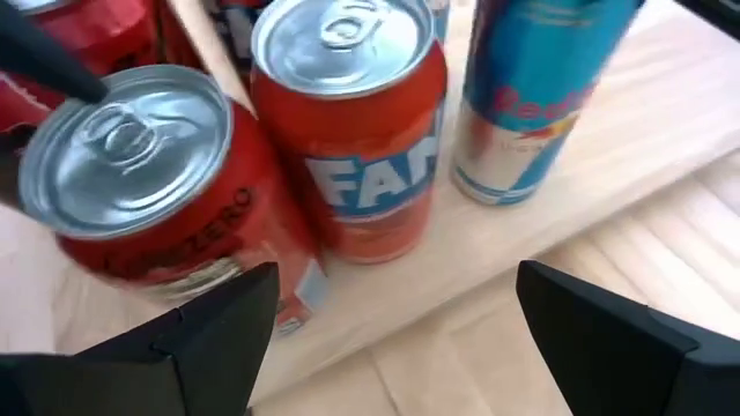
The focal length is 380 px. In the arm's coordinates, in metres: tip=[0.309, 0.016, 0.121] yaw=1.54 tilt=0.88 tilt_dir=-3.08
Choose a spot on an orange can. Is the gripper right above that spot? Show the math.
Orange can: at (350, 73)
Spot straight below the gripper: (407, 350)
Gap right in the image ≈ -0.011 m
Gap up in the image ≈ 0.048 m
Image right, in the arm's axes = (cos(yaw), sin(yaw)) = (cos(1.54), sin(1.54)) = (0.031, 1.000)
Image up, in the arm's axes = (-sin(yaw), cos(yaw)) = (-1.000, 0.031)
Move = gap right × image right + gap up × image up = -0.011 × (0.031, 1.000) + 0.048 × (-1.000, 0.031) = (-0.048, -0.010) m
Goal = tip + move = (0.309, 0.016) + (-0.048, -0.010) = (0.261, 0.006) m
Length of the move = √((-0.048)² + (-0.010)²) = 0.049 m
Lined up (within 0.02 m)? 0.049 ≥ 0.02, so no
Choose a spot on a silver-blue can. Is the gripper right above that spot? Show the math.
Silver-blue can: at (544, 42)
Spot straight below the gripper: (407, 350)
Gap right in the image ≈ 0.050 m
Gap up in the image ≈ 0.071 m
Image right, in the arm's axes = (cos(yaw), sin(yaw)) = (cos(1.54), sin(1.54)) = (0.031, 1.000)
Image up, in the arm's axes = (-sin(yaw), cos(yaw)) = (-1.000, 0.031)
Move = gap right × image right + gap up × image up = 0.050 × (0.031, 1.000) + 0.071 × (-1.000, 0.031) = (-0.069, 0.052) m
Goal = tip + move = (0.309, 0.016) + (-0.069, 0.052) = (0.240, 0.068) m
Length of the move = √((-0.069)² + 0.052²) = 0.086 m
Lined up (within 0.02 m)? 0.086 ≥ 0.02, so no
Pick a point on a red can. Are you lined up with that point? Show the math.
Red can: at (153, 180)
Spot straight below the gripper: (407, 350)
Gap right in the image ≈ -0.058 m
Gap up in the image ≈ 0.013 m
Image right, in the arm's axes = (cos(yaw), sin(yaw)) = (cos(1.54), sin(1.54)) = (0.031, 1.000)
Image up, in the arm's axes = (-sin(yaw), cos(yaw)) = (-1.000, 0.031)
Move = gap right × image right + gap up × image up = -0.058 × (0.031, 1.000) + 0.013 × (-1.000, 0.031) = (-0.015, -0.058) m
Goal = tip + move = (0.309, 0.016) + (-0.015, -0.058) = (0.294, -0.042) m
Length of the move = √((-0.015)² + (-0.058)²) = 0.060 m
Lined up (within 0.02 m)? 0.060 ≥ 0.02, so no
